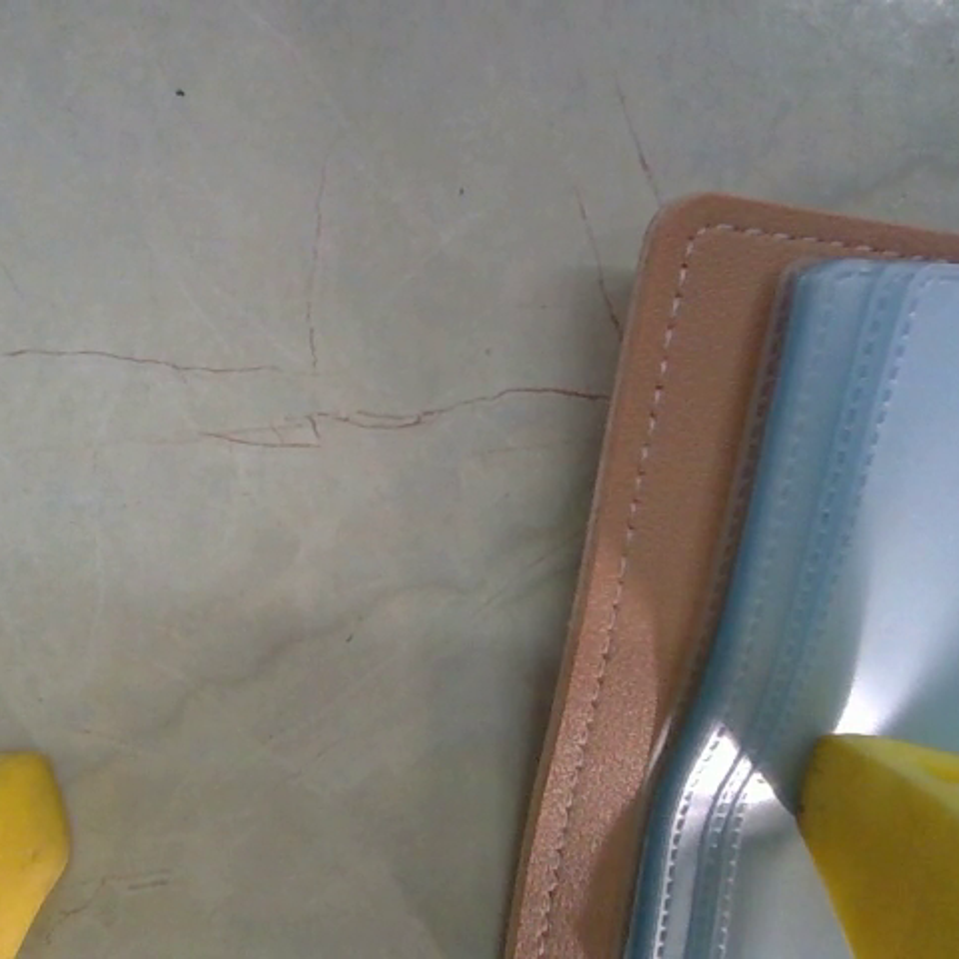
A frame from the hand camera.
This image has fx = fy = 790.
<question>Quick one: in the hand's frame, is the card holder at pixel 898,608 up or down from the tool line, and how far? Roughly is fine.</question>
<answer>Target offset 24 mm up.</answer>
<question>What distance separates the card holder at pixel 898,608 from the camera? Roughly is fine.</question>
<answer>83 mm from the camera.</answer>
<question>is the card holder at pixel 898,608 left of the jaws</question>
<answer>No</answer>
